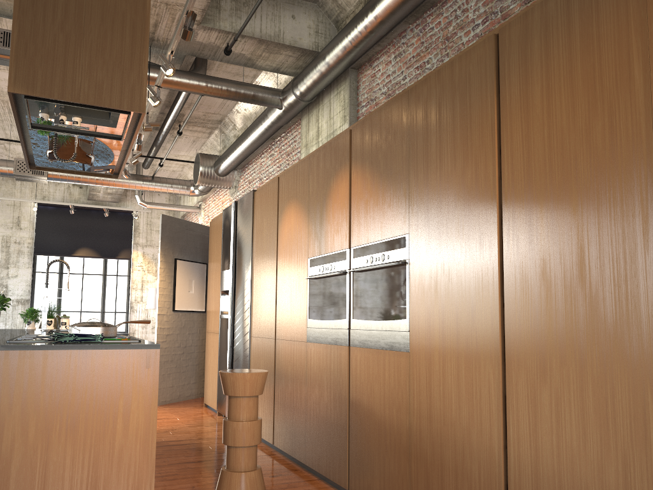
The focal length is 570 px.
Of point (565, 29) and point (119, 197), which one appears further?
point (119, 197)

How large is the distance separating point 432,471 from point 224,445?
11.3 ft

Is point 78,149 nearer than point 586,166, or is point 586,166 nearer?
point 586,166

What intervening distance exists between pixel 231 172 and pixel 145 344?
861 centimetres

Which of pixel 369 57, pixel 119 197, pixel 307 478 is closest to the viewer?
pixel 307 478

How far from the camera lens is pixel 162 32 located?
649 cm

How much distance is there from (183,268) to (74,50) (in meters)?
7.03

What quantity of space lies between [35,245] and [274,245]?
1137 centimetres

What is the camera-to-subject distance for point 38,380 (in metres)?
2.71

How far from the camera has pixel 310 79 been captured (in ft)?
22.1

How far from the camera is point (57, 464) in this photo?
271 centimetres

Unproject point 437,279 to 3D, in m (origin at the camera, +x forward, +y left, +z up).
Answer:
(3.50, -0.69, -0.10)

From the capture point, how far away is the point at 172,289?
31.3 ft

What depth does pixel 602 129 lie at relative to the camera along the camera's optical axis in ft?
8.08

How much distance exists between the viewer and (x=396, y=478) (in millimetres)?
3796

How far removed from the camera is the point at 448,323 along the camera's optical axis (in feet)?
11.1

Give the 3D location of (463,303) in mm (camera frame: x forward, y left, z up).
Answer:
(3261, -789, -231)

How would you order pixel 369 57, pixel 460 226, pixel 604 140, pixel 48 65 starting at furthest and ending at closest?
pixel 369 57 > pixel 460 226 > pixel 48 65 > pixel 604 140

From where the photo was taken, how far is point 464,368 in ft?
10.6

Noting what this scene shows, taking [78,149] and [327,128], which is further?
[327,128]

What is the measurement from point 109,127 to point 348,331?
7.66 feet

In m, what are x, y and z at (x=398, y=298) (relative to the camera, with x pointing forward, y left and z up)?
(3.90, -0.50, -0.25)

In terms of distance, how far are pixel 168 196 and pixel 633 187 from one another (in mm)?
15651
